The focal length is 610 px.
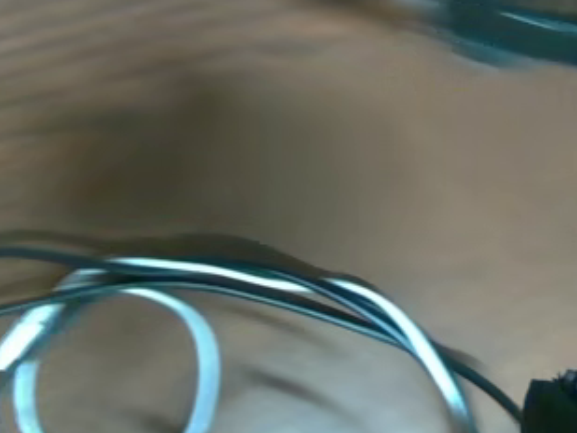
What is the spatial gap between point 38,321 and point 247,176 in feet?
0.346

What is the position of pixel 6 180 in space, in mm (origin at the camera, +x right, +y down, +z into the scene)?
(-122, -16, 256)

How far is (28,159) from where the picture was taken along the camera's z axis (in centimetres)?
25.8

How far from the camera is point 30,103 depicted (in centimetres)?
26.3

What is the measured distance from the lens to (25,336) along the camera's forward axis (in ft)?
0.800

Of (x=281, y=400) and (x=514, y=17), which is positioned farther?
(x=281, y=400)

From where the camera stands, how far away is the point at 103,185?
258 millimetres

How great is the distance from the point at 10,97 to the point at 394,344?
0.198 meters

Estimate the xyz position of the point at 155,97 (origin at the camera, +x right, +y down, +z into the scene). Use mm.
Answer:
(-59, -53, 267)

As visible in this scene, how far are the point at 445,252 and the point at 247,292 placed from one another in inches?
3.39

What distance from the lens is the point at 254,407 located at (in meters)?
0.245

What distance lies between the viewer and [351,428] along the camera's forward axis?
247mm

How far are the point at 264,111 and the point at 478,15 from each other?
0.497 feet

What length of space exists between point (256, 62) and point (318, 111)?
0.036 metres

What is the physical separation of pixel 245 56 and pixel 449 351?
0.156 m

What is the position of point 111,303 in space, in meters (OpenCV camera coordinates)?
(-0.073, 0.036, 0.249)

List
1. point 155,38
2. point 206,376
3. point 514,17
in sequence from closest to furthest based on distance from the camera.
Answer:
point 514,17 → point 206,376 → point 155,38

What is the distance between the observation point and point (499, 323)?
25.9cm

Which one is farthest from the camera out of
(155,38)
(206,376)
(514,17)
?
(155,38)

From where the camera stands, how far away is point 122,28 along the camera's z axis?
0.273m

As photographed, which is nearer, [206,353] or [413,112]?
[206,353]

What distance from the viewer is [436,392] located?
9.91 inches
